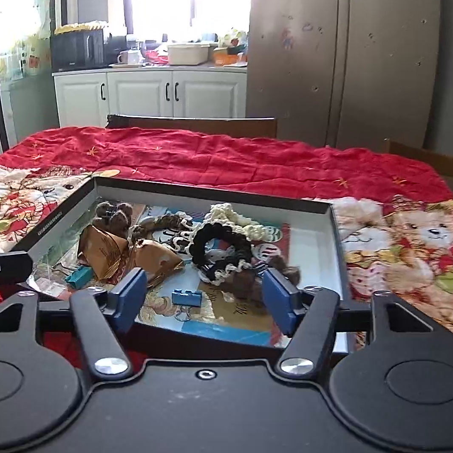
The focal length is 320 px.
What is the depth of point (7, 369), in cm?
4.6
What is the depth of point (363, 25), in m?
1.101
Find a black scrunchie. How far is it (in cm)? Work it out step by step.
Pixel: (210, 231)
Opposite edges: (192, 261), (244, 235)
Span in pixels = √((244 - 192)² + (261 - 235)²) = 58 px
Physical span ≈ 5.7 cm
Depth = focal length · physical span / span in pixels = 320 · 5.7 / 58 = 31.4 cm
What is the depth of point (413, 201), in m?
0.427
